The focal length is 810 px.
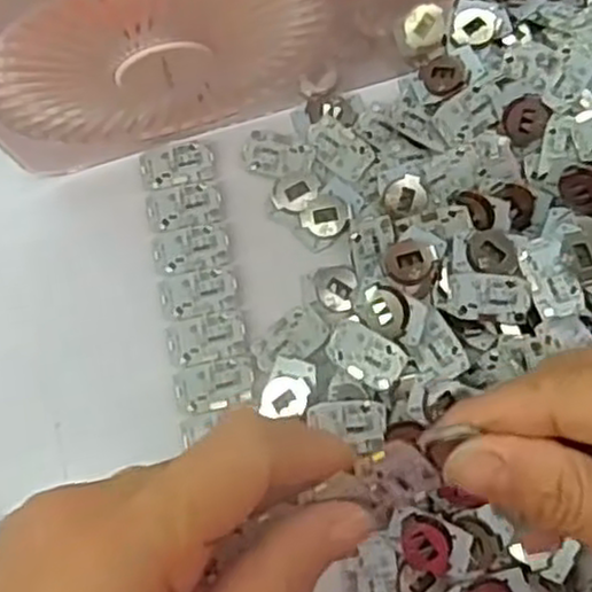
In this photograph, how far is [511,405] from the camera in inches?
8.90

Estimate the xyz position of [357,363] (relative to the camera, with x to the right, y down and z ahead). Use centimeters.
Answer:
(2.3, 2.4, 30.9)

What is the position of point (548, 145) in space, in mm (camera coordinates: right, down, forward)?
(103, -61, 318)

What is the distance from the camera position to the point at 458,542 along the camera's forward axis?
297 mm

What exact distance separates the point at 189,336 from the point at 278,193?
6.7 cm

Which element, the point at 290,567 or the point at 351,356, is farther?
the point at 351,356

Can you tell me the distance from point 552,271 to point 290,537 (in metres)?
0.139

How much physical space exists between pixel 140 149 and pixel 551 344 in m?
0.181

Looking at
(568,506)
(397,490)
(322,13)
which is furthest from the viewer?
(322,13)

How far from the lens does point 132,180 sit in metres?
0.333

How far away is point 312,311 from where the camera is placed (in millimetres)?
322

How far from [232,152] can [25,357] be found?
11.6 centimetres

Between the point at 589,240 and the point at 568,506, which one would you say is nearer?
the point at 568,506

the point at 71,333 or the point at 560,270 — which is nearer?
the point at 560,270

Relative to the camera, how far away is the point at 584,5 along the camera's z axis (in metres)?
0.336

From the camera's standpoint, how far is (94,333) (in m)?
0.329

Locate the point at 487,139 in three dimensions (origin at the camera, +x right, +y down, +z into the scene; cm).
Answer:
(7.8, -6.4, 32.1)

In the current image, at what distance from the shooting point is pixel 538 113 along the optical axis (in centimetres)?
31.7

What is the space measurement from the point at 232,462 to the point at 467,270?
0.438 ft

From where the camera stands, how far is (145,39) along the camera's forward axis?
10.56 inches

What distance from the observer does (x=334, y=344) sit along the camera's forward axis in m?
0.313

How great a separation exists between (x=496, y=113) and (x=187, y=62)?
12.8 centimetres

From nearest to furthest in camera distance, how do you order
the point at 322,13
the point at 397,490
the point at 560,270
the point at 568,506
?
1. the point at 568,506
2. the point at 397,490
3. the point at 560,270
4. the point at 322,13
